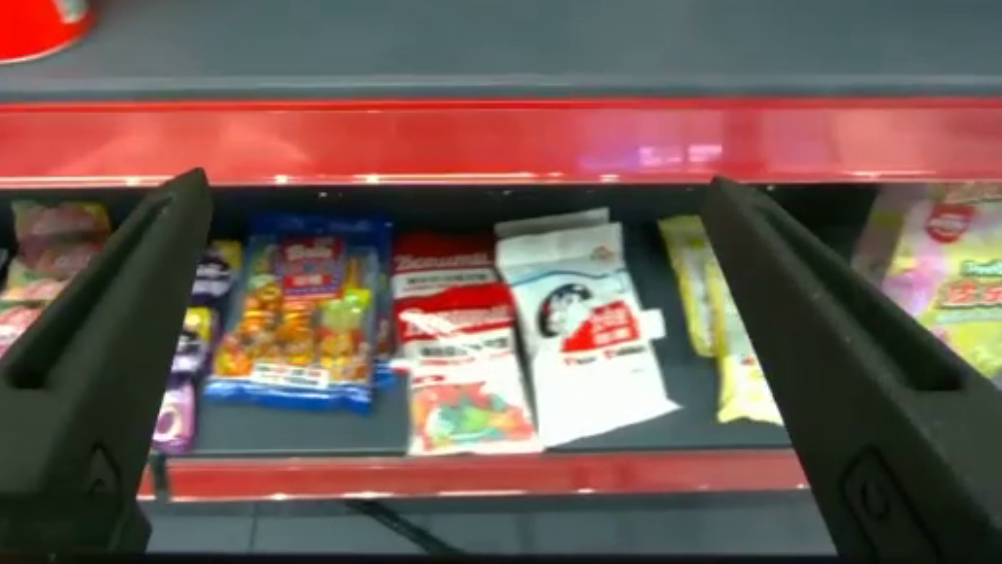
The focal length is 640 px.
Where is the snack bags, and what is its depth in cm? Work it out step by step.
Pixel: (436, 341)
Edge pixels: (460, 287), (475, 452)
Size in the image = sqrt((475 - 460)**2 + (452 - 287)**2) = 166 px
Physical size ~ 16.2 cm
Distance = focal length * physical size / size in the image = 640 * 16.2 / 166 = 62.5 cm
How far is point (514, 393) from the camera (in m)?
0.618
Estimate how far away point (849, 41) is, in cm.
31.9
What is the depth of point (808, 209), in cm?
76.5
